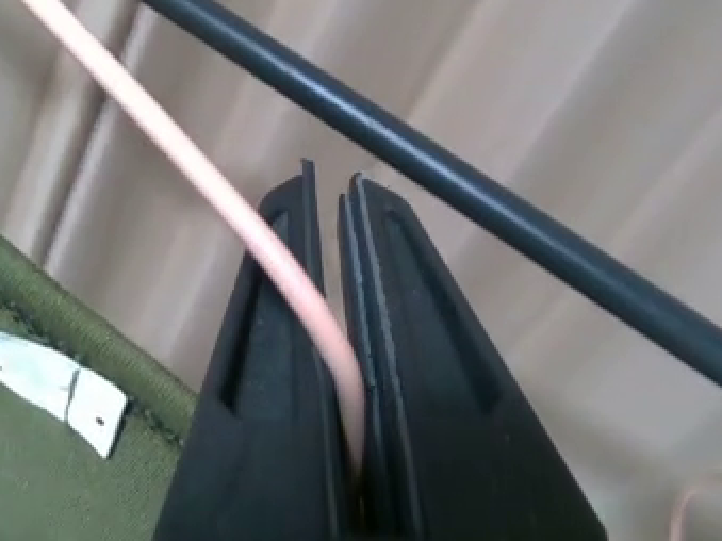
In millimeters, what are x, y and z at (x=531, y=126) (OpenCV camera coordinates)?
(126, -109, 533)

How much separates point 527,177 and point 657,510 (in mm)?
336

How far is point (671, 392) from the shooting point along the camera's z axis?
0.608 m

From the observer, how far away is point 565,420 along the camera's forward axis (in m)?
0.649

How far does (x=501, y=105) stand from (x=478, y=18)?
0.226 feet

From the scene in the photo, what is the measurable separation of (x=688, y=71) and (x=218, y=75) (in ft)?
1.190

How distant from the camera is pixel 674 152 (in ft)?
1.661

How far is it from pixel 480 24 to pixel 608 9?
0.084m

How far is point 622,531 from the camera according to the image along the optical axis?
690 millimetres

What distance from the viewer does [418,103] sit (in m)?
0.550

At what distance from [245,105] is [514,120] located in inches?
8.81

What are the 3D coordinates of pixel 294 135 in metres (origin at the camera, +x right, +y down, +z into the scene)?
(-0.059, -0.118, 0.591)

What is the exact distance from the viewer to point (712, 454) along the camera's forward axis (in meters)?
0.635

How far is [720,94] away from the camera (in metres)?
0.476

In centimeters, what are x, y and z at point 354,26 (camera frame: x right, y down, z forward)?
(-0.6, -18.9, 52.6)

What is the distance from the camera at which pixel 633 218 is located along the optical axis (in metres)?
0.540

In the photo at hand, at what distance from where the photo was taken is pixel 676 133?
49.9 centimetres

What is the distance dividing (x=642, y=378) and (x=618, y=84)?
0.252 meters
